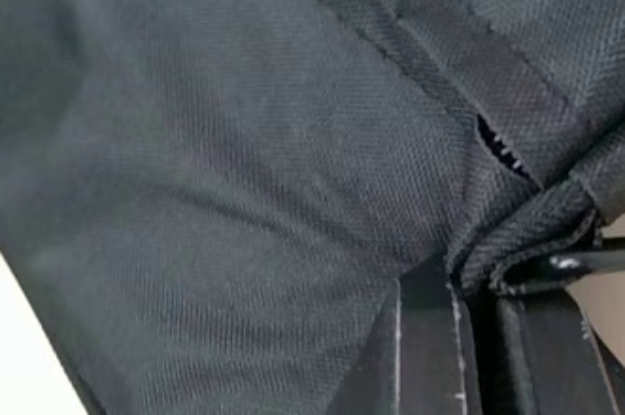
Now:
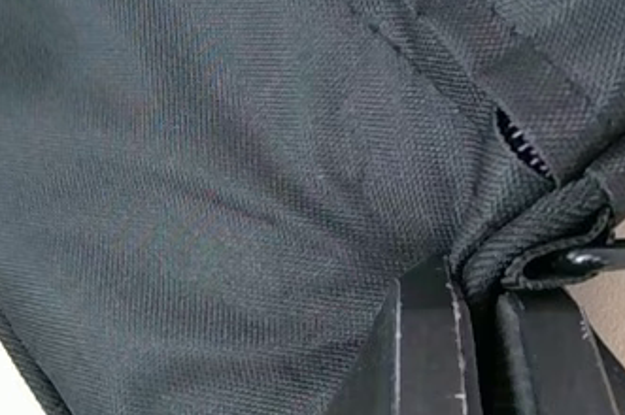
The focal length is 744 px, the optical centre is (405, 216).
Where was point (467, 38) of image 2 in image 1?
moved
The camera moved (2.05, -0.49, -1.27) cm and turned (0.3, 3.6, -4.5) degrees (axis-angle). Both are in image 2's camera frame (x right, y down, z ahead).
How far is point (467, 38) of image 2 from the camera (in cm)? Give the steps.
In image 1: it moved, so can't triangulate
Estimated depth ≈ 9.4 cm
